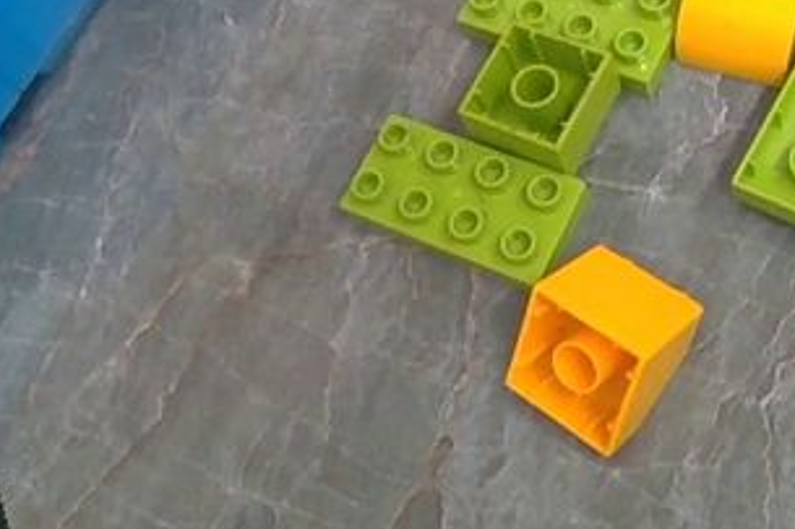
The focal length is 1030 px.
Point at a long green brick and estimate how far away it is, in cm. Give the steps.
Location: (491, 209)
Opposite edges: (445, 250), (484, 148)
Span in the image = √((484 − 445)² + (250 − 148)²) = 109 px
Real span ≈ 3.0 cm
Distance = focal length × real span / span in the image = 1030 × 3.0 / 109 = 28.3 cm
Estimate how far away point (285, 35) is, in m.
0.337
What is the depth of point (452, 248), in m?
0.274
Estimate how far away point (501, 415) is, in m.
0.259
